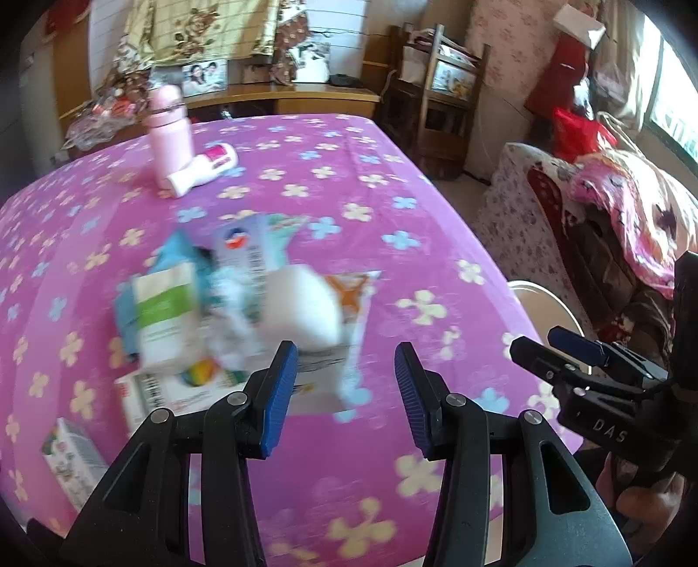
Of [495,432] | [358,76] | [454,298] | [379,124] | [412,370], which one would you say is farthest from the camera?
[379,124]

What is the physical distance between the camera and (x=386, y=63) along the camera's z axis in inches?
49.56

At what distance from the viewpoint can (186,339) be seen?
15.5 centimetres

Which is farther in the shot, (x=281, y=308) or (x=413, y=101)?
(x=413, y=101)

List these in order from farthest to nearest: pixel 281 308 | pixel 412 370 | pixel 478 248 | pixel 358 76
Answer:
pixel 358 76
pixel 478 248
pixel 281 308
pixel 412 370

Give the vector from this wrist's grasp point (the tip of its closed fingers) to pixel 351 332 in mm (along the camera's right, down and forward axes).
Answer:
(4, -3, 50)

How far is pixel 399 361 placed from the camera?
4.40 inches

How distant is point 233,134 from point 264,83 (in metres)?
1.09

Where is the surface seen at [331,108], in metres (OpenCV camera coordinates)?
(-0.076, -0.931, 1.196)

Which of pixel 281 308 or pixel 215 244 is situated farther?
pixel 215 244

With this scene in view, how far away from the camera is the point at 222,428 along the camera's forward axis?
6.3cm

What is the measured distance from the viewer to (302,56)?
3.683 feet

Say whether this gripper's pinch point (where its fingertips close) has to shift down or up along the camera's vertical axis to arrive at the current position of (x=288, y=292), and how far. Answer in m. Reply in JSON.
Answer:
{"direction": "up", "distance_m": 0.031}

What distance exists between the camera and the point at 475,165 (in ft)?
4.70

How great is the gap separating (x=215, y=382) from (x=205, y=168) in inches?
12.52

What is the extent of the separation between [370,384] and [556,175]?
32.91 inches

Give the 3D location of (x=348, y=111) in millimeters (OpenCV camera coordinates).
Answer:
(14, -932, 1228)

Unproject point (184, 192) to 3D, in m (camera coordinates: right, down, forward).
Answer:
(-0.236, -0.136, 0.326)

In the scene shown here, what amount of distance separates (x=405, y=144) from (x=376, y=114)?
1.281 feet

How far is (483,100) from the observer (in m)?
1.16

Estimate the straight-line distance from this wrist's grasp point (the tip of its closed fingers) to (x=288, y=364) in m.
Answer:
0.04

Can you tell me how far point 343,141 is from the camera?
51.7 centimetres

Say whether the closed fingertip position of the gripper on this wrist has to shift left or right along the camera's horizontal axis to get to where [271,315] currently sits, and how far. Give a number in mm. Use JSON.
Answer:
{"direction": "left", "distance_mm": 42}

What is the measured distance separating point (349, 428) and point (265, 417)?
130mm

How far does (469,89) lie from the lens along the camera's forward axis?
109.3cm

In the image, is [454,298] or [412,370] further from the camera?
[454,298]

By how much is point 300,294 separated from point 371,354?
3.96 inches
